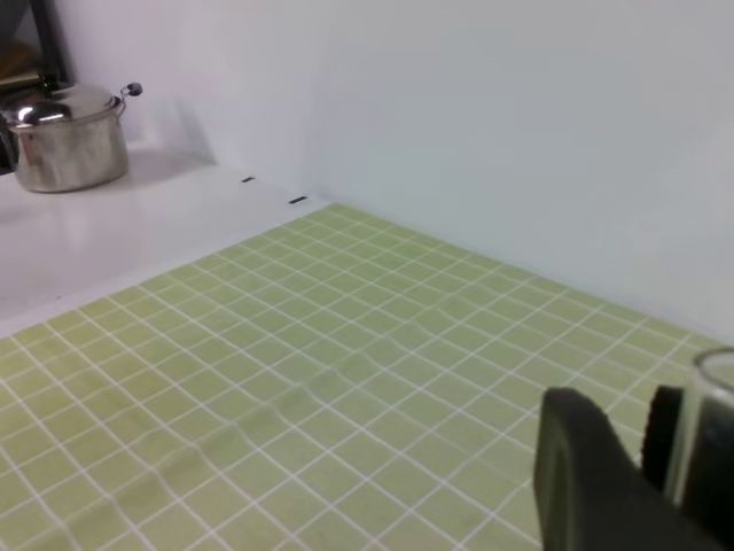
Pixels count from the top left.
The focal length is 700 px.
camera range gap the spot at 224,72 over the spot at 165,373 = 44.8 cm
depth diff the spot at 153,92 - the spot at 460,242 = 41.6 cm
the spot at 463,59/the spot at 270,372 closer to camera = The spot at 270,372
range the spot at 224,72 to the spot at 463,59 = 49.2 cm
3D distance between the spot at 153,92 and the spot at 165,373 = 80.9 cm
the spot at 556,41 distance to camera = 70.6 cm
